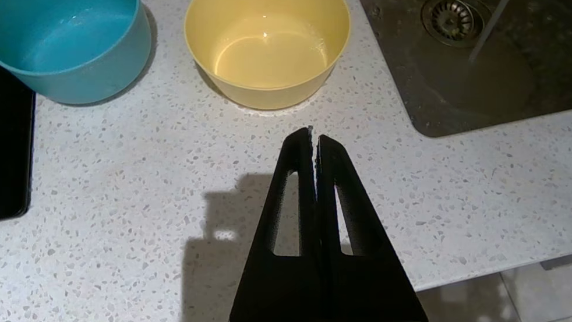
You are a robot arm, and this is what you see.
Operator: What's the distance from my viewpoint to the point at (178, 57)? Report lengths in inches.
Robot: 12.2
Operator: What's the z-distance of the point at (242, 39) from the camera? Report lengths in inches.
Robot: 12.8
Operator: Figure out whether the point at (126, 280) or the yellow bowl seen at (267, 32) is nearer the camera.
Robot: point at (126, 280)
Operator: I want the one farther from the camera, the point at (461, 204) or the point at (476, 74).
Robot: point at (476, 74)
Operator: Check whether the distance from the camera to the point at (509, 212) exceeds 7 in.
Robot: Yes.
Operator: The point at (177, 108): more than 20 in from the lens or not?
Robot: No.
